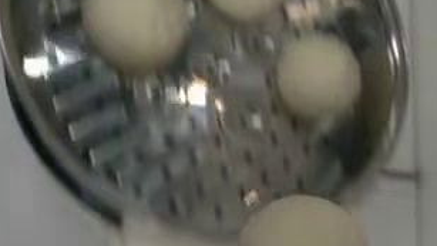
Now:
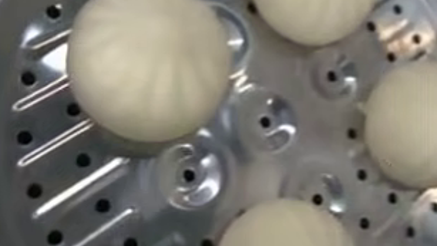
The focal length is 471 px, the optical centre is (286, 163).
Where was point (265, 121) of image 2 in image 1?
[211, 69]
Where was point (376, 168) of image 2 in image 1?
[283, 105]
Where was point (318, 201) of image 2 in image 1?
[244, 124]
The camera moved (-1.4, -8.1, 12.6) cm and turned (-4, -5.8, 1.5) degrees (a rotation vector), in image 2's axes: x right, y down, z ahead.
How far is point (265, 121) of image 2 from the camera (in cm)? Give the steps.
Same point in image 1: (211, 69)
Lens distortion: small
With the camera's turn undone = (211, 69) rotated by (4, 5.8, -1.5) degrees = (256, 37)
Parallax in y = 37 - 121 = -84 px
Pixels from centre = 37 - 163 = -126 px
Depth = (focal length * move down - pixels from centre * move ahead) / parallax = (471 * (-8.1) - (-126) * 12.6) / (-84) = (-3815.1 - (-1587.6)) / (-84) = -2227.5 / (-84) = 26.5 cm
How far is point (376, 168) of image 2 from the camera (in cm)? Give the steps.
Same point in image 1: (283, 105)
Lens distortion: small
With the camera's turn undone = (283, 105) rotated by (4, 5.8, -1.5) degrees = (329, 70)
Parallax in y = 70 - 168 = -98 px
Pixels from centre = 70 - 163 = -93 px
Depth = (focal length * move down - pixels from centre * move ahead) / parallax = (471 * (-8.1) - (-93) * 12.6) / (-98) = (-3815.1 - (-1171.8)) / (-98) = -2643.3 / (-98) = 27.0 cm
